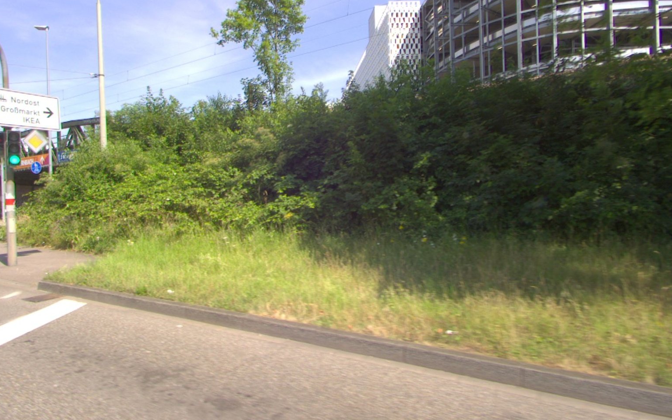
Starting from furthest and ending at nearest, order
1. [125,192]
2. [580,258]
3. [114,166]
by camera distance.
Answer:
[114,166], [125,192], [580,258]

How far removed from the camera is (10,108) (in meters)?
9.61

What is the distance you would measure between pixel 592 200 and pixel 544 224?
97 centimetres

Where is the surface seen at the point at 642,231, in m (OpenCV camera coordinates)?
(6.04, 0.40, 9.01)

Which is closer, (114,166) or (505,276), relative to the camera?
(505,276)

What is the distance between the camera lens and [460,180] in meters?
10.1

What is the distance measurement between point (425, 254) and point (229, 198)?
559 centimetres

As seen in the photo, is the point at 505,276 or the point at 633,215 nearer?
the point at 505,276

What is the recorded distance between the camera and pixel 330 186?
12.0 metres

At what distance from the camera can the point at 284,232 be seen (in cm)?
1055

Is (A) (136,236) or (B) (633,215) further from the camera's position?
(A) (136,236)

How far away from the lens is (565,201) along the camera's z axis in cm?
862

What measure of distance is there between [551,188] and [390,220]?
10.9 feet

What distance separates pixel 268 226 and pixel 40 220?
8.92 m

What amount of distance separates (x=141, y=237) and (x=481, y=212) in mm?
7974

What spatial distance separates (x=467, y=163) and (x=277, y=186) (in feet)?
16.0

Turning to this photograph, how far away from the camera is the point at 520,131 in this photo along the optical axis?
41.4 ft

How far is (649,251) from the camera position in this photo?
7.94 m

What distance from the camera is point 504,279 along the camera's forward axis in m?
6.60

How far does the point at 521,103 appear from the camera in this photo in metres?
11.0

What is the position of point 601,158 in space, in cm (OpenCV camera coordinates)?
(582, -111, 993)

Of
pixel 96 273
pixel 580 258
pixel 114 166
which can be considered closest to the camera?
pixel 580 258

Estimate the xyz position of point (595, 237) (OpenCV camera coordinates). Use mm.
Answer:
(5012, 505, 8760)
